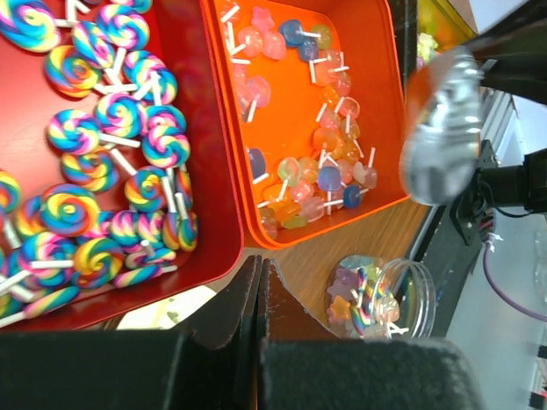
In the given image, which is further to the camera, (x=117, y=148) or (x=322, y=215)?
(x=322, y=215)

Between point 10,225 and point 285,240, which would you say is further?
point 285,240

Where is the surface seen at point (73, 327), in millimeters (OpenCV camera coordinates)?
(-82, 50, 140)

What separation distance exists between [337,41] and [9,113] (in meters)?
0.277

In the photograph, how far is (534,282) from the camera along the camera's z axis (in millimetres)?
736

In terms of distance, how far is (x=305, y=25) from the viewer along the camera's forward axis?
30.3 centimetres

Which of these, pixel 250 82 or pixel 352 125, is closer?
pixel 250 82

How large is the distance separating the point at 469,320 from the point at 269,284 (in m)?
0.513

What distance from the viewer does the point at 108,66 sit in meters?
0.189

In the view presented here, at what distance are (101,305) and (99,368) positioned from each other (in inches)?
5.87

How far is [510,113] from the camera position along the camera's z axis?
689 mm

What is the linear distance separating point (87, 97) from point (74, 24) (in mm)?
37

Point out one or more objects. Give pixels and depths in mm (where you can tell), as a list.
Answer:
- clear jar (421,294)
- orange tray (284,126): 284 mm
- red tray (219,197): 198 mm

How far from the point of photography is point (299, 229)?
25.5 centimetres

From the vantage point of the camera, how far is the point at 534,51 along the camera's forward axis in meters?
0.187

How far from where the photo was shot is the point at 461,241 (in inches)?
19.55

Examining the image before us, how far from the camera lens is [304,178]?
0.287 m

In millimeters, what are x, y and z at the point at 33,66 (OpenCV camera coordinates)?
(-122, -70, 175)
